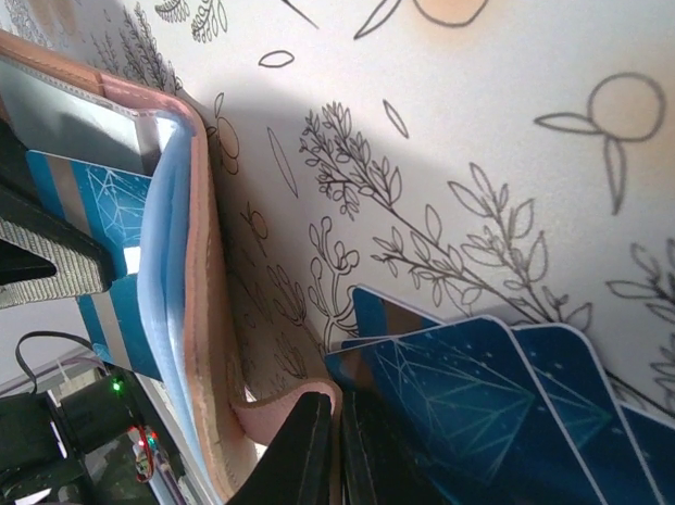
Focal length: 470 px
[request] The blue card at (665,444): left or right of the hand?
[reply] Pretty sure it's right.
